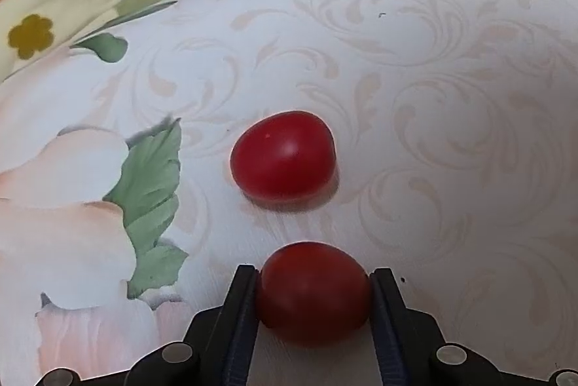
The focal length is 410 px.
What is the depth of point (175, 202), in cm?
14.2
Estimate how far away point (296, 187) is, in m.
0.13
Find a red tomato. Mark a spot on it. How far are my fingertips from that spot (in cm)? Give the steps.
Where the fingertips would meet: at (315, 281), depth ≈ 13.1 cm
Red tomato: at (312, 293), depth ≈ 9.9 cm
Forward = object depth - fingertip depth = 9.9 - 13.1 = -3.2 cm
Right of the fingertips ≈ -0.1 cm
Down from the fingertips ≈ -0.5 cm
Straight-line distance = √(forward² + right² + down²) = √((-3.2)² + (-0.1)² + (-0.5)²) = 3.2 cm
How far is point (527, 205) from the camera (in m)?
0.14
